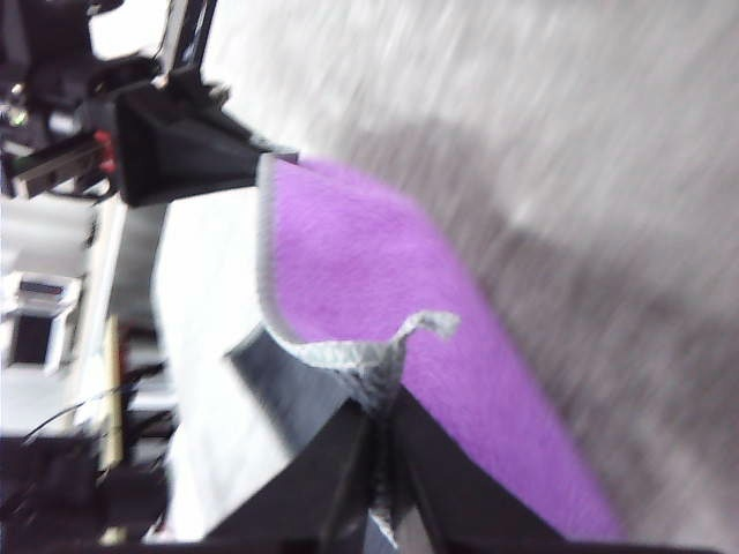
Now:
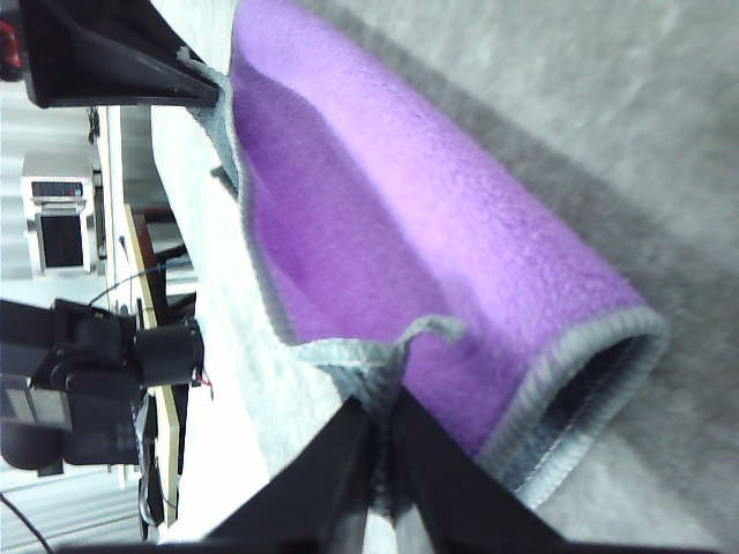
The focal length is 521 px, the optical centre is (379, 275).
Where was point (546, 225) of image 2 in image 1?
hidden
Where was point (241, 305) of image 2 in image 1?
[224, 463]
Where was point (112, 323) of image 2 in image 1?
[85, 463]
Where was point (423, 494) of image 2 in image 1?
on the gripper
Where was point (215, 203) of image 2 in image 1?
[214, 355]
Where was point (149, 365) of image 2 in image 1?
[115, 503]
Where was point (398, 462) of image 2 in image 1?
on the gripper
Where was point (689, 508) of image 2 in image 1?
out of view
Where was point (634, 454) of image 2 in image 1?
out of view
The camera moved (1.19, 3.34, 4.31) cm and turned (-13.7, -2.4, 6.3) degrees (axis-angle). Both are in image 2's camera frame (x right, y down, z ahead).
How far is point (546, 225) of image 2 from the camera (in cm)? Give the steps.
Same point in image 1: hidden, so can't triangulate
Depth by eye ~ 12.1 cm
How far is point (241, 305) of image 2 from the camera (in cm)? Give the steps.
Same point in image 1: (224, 463)
Lens distortion: small
Without the rotation = (224, 463) rotated by (13.7, 2.4, -6.3) degrees = (269, 343)
Parallax in y = 343 - 305 = 38 px
Pixels from centre = 343 - 275 = 68 px
Depth = (focal length * move down - pixels from centre * move ahead) / parallax = (521 * 3.34 - 68 * 4.31) / 38 = (1740.14 - 293.08) / 38 = 1447.06 / 38 = 38.1 cm
